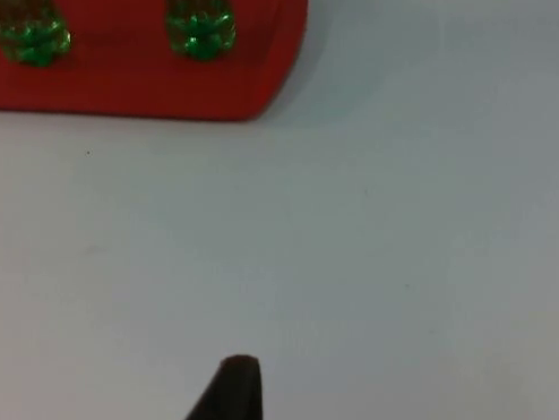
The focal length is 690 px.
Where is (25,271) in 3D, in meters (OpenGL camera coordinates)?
(-0.177, -0.043, -0.488)

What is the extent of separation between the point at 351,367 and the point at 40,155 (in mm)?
305

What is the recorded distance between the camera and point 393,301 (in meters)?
0.458

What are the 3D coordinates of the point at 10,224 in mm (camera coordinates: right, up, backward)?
(-198, -11, -515)

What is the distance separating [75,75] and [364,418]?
393 millimetres

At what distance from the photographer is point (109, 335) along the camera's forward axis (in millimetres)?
451

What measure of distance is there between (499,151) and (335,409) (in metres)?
0.254

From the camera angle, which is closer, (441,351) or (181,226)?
(441,351)

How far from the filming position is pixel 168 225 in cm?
50.8

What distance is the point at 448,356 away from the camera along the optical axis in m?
0.431

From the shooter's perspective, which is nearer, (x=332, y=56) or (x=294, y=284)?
(x=294, y=284)

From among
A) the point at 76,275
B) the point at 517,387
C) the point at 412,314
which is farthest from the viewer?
the point at 76,275

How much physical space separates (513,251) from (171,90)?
1.027 feet

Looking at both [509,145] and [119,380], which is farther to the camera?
[509,145]

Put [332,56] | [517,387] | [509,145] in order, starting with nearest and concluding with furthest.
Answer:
1. [517,387]
2. [509,145]
3. [332,56]

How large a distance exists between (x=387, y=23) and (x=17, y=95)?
34.1 centimetres

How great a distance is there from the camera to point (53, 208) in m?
0.523

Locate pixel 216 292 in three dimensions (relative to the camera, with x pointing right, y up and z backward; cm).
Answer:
(-4.3, -5.6, -46.9)

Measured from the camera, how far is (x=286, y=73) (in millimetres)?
599

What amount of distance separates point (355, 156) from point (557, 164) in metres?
0.154

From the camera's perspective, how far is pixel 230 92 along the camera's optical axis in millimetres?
596

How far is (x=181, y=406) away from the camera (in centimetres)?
41.7

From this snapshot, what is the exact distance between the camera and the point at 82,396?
0.425 m
